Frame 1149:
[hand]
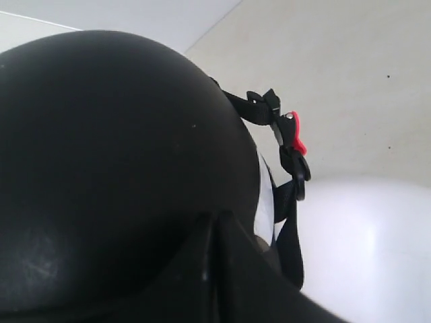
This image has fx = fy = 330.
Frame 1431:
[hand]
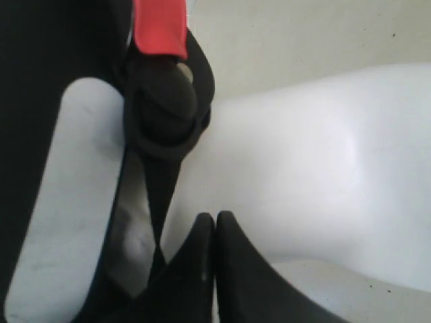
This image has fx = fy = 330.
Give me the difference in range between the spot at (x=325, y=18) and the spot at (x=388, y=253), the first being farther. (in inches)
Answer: ~6.0 in
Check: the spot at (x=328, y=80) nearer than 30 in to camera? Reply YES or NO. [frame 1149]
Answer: YES
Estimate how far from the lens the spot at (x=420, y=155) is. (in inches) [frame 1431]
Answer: ~6.8 in
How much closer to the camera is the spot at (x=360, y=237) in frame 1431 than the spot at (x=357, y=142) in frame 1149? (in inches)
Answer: 7.7 in
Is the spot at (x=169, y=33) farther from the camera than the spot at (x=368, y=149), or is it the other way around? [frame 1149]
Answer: The spot at (x=169, y=33)
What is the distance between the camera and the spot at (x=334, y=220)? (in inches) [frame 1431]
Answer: ~7.7 in
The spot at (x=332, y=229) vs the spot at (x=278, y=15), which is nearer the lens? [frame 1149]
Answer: The spot at (x=332, y=229)
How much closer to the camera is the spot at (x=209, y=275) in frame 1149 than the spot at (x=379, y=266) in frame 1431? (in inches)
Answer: 4.9 in
